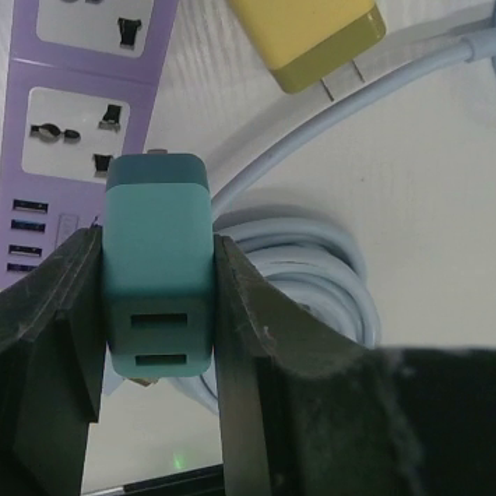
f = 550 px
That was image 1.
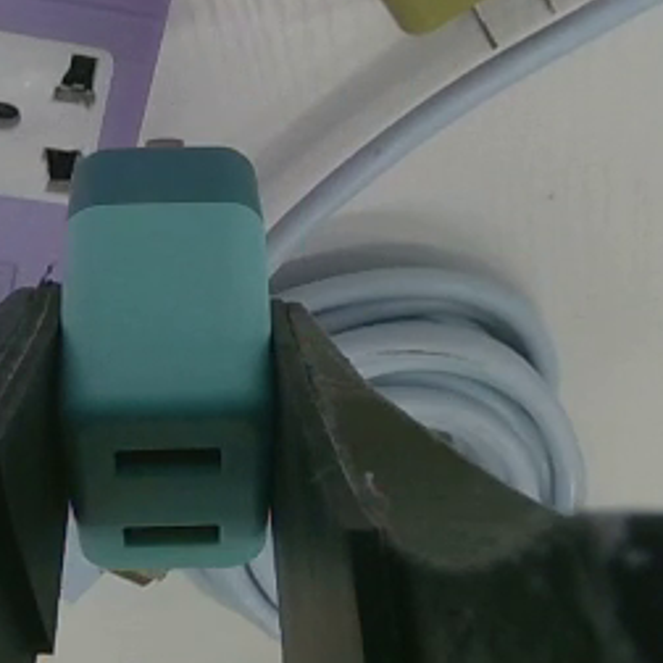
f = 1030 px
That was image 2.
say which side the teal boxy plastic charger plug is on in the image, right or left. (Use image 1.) left
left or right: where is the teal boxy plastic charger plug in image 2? left
